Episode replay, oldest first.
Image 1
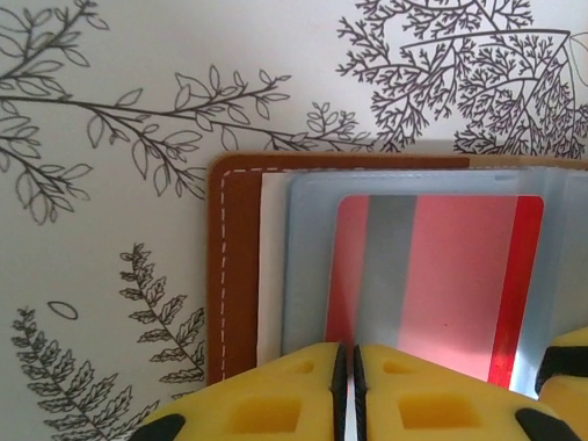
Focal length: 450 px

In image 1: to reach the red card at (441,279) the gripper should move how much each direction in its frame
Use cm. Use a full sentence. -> It's 2.0 cm to the right, 1.2 cm up and 1.3 cm forward.
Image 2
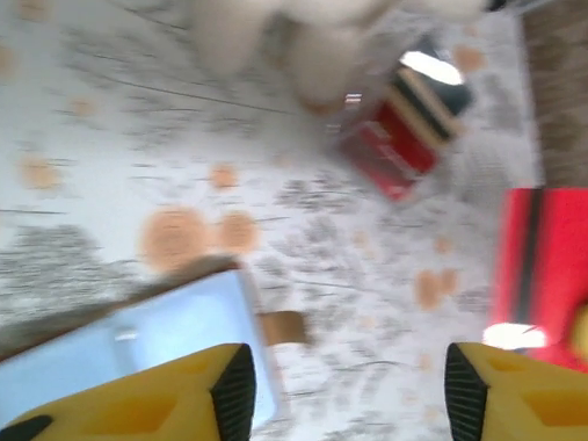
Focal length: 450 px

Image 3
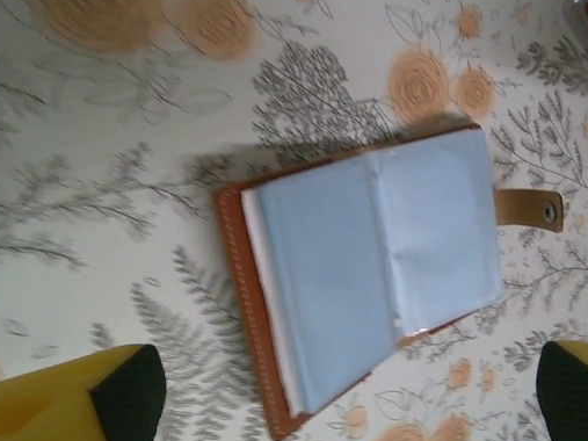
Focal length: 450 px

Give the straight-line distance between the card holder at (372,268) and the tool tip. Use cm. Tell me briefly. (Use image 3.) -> Roughly 11.3 cm.
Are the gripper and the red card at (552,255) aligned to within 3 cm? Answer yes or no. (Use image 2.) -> no
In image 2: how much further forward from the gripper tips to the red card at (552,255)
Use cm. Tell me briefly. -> 4.9 cm more.
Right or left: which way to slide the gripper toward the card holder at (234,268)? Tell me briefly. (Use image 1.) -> Pretty sure it's left.
